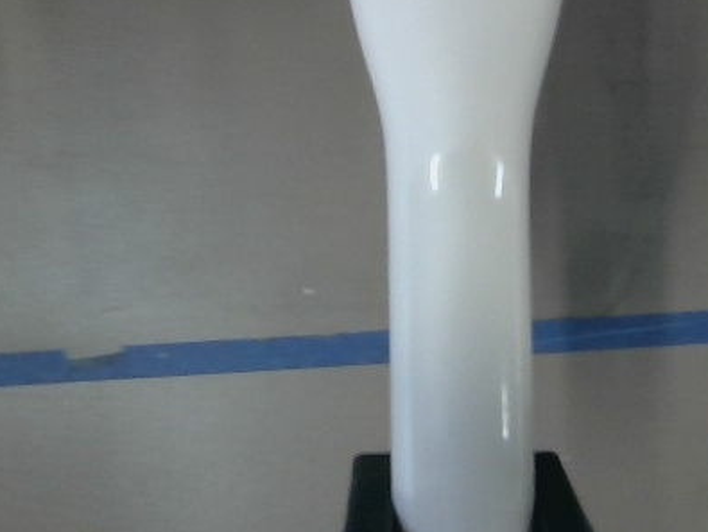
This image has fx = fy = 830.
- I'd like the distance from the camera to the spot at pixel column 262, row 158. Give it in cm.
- 22.0 centimeters
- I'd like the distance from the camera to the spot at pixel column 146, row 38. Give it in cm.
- 21.2 centimeters
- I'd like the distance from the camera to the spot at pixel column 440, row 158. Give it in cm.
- 12.0 centimeters
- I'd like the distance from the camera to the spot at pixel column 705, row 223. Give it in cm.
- 22.0 centimeters
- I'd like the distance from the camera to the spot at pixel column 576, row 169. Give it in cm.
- 21.7 centimeters
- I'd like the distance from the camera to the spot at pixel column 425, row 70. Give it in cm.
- 11.7 centimeters
